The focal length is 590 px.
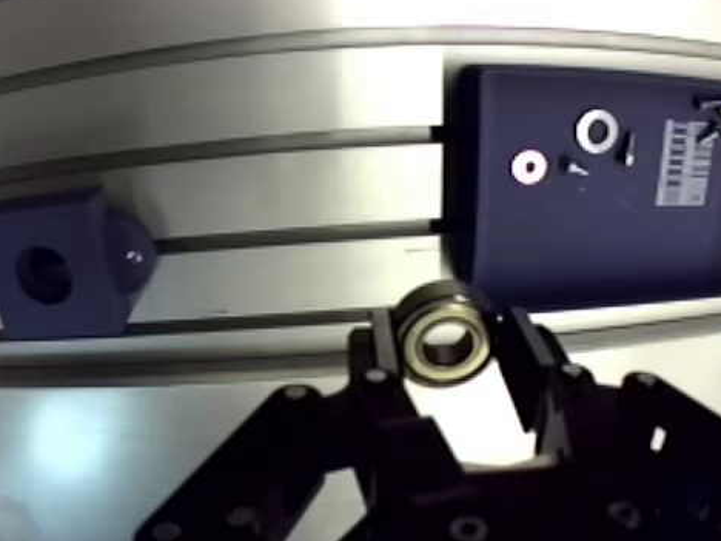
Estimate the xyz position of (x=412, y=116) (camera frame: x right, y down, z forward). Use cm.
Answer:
(2.6, -7.6, 28.3)

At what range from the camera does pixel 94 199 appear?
270mm

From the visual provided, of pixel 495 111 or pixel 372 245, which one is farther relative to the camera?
pixel 372 245

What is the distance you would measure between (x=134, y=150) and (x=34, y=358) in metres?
0.154

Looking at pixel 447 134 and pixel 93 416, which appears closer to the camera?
pixel 447 134

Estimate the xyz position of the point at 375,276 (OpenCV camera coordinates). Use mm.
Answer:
(8, 3, 321)

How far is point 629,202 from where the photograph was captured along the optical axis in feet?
1.002

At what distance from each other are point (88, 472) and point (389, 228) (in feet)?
0.851

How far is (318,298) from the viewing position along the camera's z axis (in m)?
0.324

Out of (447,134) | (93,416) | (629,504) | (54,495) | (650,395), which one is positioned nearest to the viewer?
(629,504)

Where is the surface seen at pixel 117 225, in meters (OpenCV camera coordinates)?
(-0.125, -0.023, 0.286)

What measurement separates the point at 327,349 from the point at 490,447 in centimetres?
12.9

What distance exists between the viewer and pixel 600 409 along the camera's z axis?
114 millimetres

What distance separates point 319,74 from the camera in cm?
27.2

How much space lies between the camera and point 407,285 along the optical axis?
32.5 centimetres

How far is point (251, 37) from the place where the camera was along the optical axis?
266 mm

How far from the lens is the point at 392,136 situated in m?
0.296

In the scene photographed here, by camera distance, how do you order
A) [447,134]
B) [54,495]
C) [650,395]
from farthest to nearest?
[54,495] → [447,134] → [650,395]

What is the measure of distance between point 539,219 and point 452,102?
79 millimetres

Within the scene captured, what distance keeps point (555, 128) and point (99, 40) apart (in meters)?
0.232

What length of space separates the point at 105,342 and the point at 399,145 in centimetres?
20.5

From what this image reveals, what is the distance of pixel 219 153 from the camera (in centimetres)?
29.1
